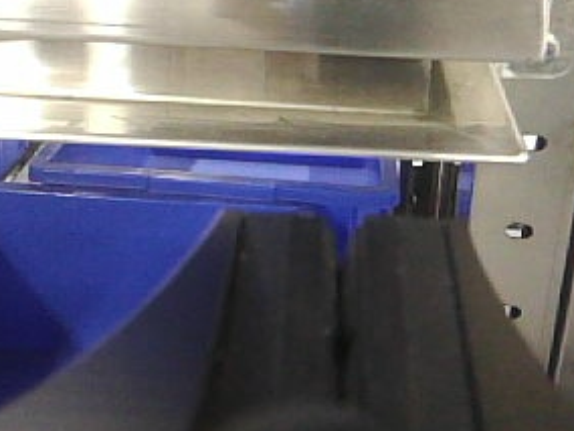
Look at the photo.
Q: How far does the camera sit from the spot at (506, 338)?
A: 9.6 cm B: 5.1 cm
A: A
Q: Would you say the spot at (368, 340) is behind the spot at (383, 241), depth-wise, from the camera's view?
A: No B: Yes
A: A
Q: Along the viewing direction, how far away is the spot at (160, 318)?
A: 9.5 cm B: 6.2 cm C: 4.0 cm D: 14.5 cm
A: A
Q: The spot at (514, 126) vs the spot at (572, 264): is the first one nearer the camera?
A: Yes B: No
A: A
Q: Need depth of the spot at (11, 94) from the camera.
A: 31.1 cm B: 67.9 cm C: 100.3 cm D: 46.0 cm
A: A
